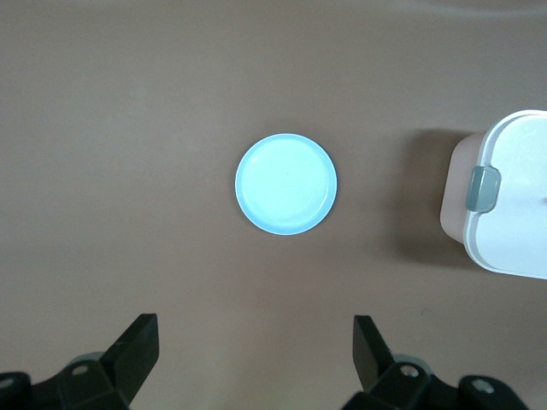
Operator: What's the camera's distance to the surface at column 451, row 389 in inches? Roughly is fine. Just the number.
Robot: 4
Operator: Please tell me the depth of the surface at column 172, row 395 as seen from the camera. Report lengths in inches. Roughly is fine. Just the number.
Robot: 27
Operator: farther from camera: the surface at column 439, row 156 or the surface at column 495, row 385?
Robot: surface at column 439, row 156
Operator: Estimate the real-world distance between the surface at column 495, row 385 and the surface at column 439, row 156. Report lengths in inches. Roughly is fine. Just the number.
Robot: 23
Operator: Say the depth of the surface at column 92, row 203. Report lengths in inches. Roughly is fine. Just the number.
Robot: 25
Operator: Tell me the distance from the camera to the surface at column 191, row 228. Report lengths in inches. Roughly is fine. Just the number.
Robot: 25
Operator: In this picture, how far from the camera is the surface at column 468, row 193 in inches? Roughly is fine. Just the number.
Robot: 19
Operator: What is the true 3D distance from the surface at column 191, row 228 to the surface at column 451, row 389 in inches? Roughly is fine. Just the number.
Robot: 23
